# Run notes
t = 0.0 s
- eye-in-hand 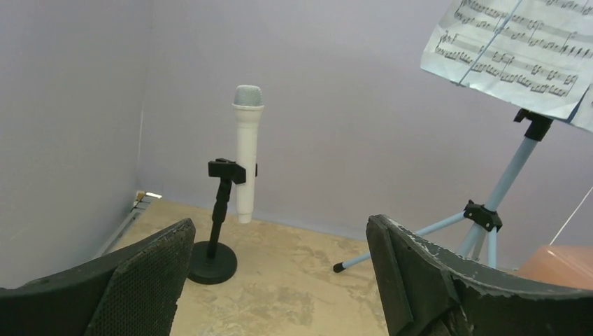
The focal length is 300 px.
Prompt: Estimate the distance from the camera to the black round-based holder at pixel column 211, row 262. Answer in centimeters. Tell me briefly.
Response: Its depth is about 58.3 centimetres.

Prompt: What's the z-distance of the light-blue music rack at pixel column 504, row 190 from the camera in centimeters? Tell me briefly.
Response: Approximately 50.2 centimetres.

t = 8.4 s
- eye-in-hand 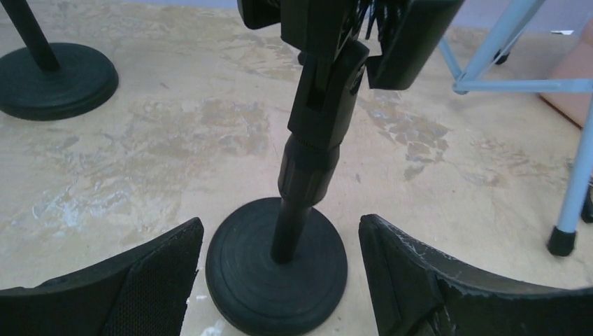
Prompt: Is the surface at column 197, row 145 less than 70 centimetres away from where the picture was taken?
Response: yes

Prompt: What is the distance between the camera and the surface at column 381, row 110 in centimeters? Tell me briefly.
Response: 37.7 centimetres, roughly.

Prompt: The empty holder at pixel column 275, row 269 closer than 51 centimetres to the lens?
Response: yes

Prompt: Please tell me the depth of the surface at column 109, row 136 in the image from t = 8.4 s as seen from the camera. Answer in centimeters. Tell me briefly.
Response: 28.4 centimetres from the camera.

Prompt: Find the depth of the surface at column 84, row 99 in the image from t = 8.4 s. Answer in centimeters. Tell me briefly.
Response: About 28.9 centimetres from the camera.

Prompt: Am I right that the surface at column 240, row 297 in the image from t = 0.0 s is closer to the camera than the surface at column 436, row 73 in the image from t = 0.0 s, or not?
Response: no

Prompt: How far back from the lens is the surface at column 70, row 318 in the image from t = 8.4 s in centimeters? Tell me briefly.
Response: 6.2 centimetres.

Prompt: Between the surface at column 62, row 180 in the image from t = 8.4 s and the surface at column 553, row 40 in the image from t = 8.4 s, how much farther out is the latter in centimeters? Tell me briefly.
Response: It's 36.0 centimetres deeper.

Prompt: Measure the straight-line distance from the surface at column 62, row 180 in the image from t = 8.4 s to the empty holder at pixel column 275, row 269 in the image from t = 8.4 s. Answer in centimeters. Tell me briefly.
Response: Straight line: 19.5 centimetres.

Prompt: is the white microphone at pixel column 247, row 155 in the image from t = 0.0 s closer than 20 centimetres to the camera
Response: no

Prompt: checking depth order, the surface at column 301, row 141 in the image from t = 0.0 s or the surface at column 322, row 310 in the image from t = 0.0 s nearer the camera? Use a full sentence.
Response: The surface at column 322, row 310 in the image from t = 0.0 s sits closer.

